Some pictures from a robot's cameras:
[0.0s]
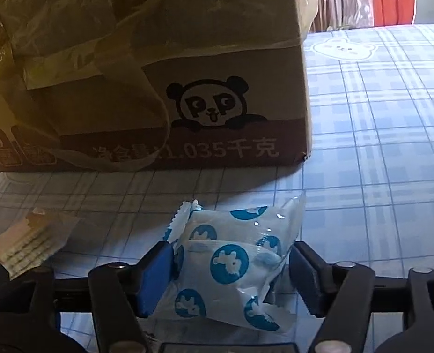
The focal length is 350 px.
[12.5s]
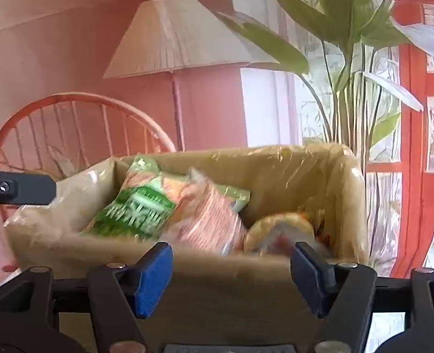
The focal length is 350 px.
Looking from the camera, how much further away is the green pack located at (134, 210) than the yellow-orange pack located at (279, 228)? 58 millimetres
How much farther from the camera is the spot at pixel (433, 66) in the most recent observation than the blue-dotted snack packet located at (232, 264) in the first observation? 398 millimetres
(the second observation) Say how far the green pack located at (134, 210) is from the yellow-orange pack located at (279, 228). 139 millimetres
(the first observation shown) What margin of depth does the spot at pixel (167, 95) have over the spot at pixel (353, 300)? 119 millimetres
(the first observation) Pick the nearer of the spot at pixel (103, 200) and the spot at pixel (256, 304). The spot at pixel (256, 304)
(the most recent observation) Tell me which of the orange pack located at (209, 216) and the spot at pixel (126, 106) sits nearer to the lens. The orange pack located at (209, 216)
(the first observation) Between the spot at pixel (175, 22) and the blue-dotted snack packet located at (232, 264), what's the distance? 116 millimetres
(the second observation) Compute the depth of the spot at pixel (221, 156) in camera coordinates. 398 millimetres
